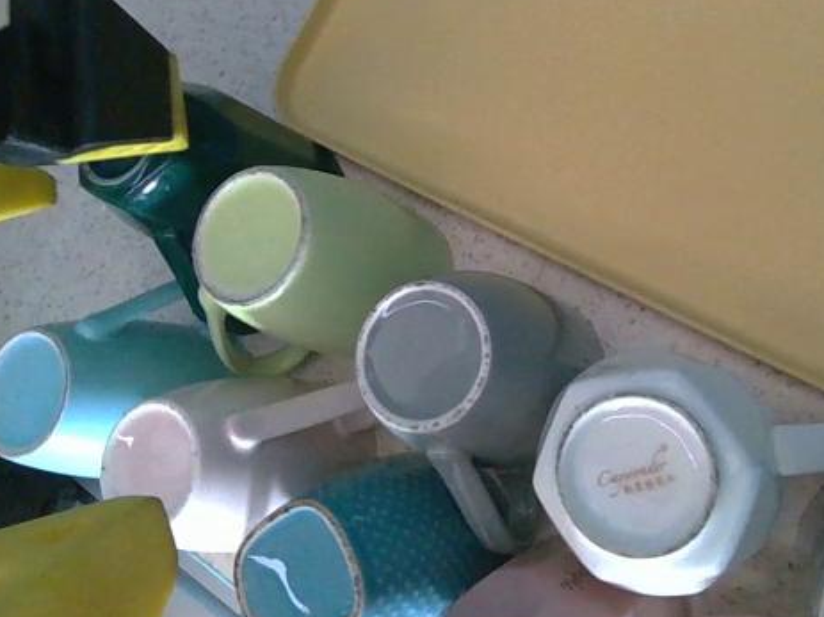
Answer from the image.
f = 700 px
If you swept your gaze across the photo from one side edge to the other, which edge, left or right, should you start from to reach the dark mug at column 157, row 192 as early as possible?
Left.

For 'the gripper does not have the dark mug at column 157, row 192 on its ___ side' to be inaccurate in the camera view, which word goes in the blank, left or right?
Left.

